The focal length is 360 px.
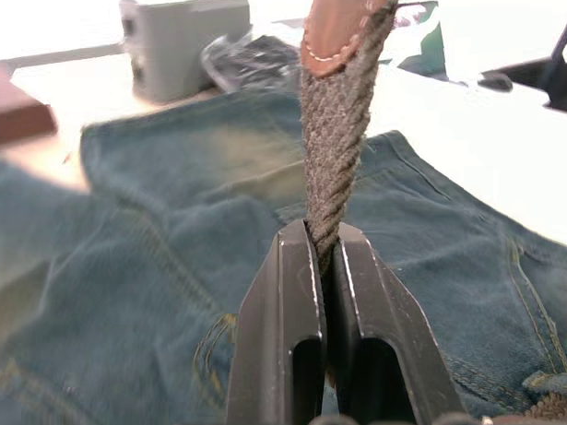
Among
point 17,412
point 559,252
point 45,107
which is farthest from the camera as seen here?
point 45,107

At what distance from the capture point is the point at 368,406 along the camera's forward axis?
0.207 feet

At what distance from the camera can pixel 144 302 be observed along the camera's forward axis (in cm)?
20.4

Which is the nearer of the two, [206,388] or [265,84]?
[206,388]

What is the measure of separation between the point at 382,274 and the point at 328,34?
0.162 feet

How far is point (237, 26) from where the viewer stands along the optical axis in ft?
1.50

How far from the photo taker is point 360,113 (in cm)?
6.8

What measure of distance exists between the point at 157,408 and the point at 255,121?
29.1cm

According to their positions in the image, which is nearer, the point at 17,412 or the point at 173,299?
the point at 17,412

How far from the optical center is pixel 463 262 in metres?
0.24

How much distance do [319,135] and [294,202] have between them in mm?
209

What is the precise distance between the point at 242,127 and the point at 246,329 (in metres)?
0.34

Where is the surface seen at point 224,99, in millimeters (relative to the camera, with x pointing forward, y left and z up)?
(396, 64, 124)

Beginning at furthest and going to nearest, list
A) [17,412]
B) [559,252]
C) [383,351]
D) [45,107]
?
[45,107] > [559,252] > [17,412] > [383,351]

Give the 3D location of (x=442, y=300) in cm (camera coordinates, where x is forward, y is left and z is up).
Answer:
(21.7, -9.5, -5.3)

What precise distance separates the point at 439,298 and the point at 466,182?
148 millimetres

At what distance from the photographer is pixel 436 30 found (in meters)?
1.01

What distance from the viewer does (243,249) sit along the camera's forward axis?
0.786ft

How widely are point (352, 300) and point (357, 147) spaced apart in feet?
0.09

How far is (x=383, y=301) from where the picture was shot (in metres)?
0.07

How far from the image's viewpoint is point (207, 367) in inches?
6.89

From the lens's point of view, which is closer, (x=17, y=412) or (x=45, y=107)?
(x=17, y=412)

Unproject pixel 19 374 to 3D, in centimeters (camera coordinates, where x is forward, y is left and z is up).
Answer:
(17.0, 12.3, -7.6)
